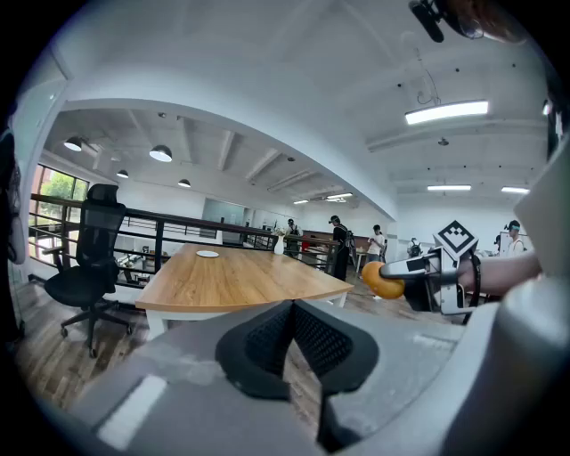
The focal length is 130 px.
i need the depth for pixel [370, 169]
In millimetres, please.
3041
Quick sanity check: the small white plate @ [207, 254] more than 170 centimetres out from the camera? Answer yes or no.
No
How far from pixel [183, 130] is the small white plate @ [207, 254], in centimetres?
463.3
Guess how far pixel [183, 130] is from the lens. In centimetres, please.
294.5
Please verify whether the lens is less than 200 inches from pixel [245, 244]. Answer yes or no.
No
